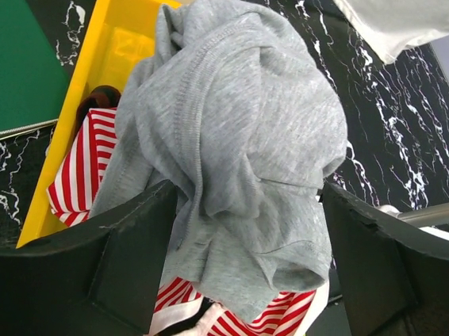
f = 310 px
Operator: If I push the yellow bin near (x=120, y=34) from its right side, will it move toward the centre or away from the centre of the photo?
(A) toward the centre
(B) away from the centre
Robot: (B)
Operator: If you covered the half of the photo that does show the part of the yellow bin near (x=120, y=34), which half would stay visible, right or left?
(A) right
(B) left
Robot: (A)
